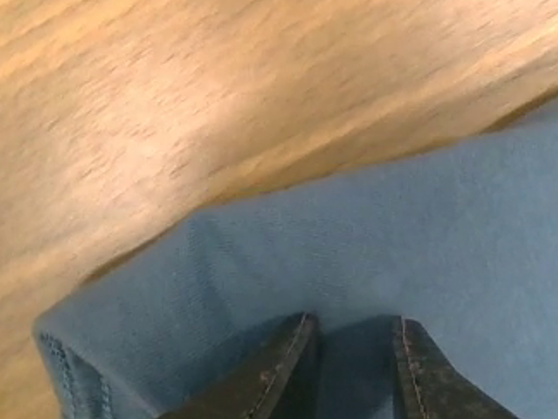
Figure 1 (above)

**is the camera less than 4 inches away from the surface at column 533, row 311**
Nope.

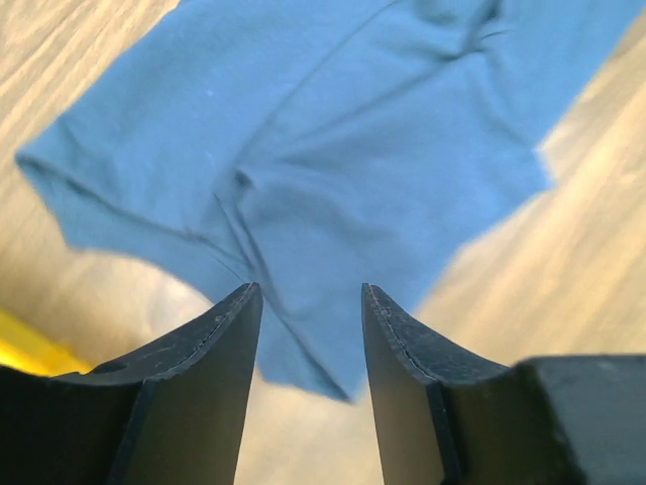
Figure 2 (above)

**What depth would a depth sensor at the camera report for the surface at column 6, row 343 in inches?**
8.2

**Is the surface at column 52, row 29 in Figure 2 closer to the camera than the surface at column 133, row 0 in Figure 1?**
Nope.

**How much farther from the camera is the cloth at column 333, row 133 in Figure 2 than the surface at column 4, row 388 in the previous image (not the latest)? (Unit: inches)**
4.2

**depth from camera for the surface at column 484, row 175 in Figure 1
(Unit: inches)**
5.5

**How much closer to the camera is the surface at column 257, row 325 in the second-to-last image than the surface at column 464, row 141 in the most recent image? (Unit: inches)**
4.8

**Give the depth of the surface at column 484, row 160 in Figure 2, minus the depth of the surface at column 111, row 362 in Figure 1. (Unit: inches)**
5.0

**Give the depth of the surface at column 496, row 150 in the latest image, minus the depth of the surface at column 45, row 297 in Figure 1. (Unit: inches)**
5.0

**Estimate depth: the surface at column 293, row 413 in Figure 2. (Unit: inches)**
10.7

